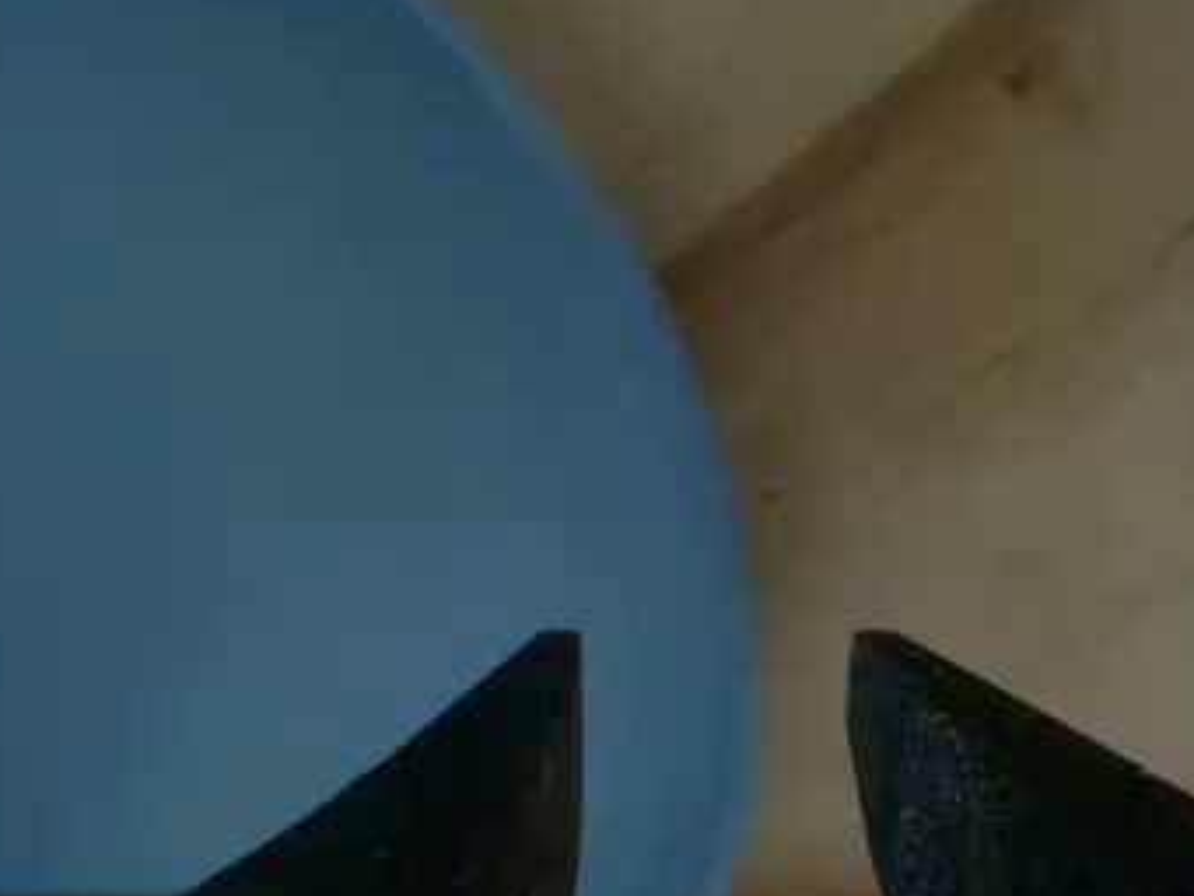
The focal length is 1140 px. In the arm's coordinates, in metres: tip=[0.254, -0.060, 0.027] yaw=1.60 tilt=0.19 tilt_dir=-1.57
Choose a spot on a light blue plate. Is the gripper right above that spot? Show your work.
Light blue plate: pixel (103, 397)
Where the gripper would land: (763, 543)
Offset right in the image ≈ -0.091 m
Offset up in the image ≈ 0.016 m
Image right, in the arm's axes = (cos(yaw), sin(yaw)) = (cos(1.60), sin(1.60)) = (-0.029, 1.000)
Image up, in the arm's axes = (-sin(yaw), cos(yaw)) = (-1.000, -0.029)
Move = offset right × image right + offset up × image up = -0.091 × (-0.029, 1.000) + 0.016 × (-1.000, -0.029) = (-0.013, -0.091) m
Target = tip + move = (0.254, -0.060) + (-0.013, -0.091) = (0.241, -0.151) m
Distance to move = √((-0.013)² + (-0.091)²) = 0.092 m
Lined up (within 0.02 m)? 0.092 ≥ 0.02, so no
